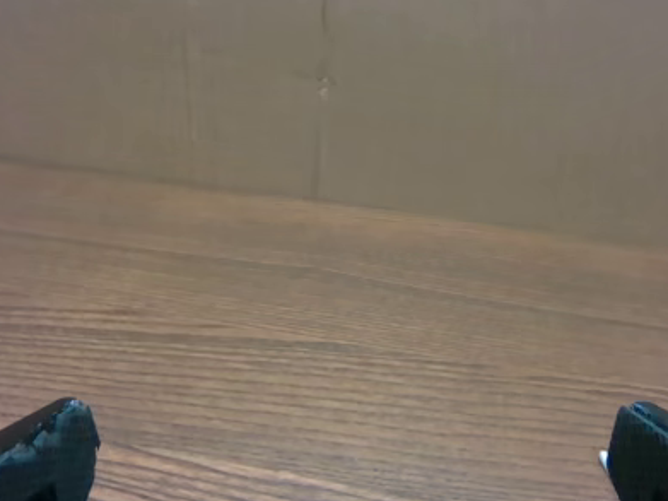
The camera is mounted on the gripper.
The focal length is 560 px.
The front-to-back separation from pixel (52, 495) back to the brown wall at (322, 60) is 48cm.
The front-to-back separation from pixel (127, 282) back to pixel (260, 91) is 13cm.
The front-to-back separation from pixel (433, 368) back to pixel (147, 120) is 24cm.
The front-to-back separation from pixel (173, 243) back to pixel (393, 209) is 10cm.
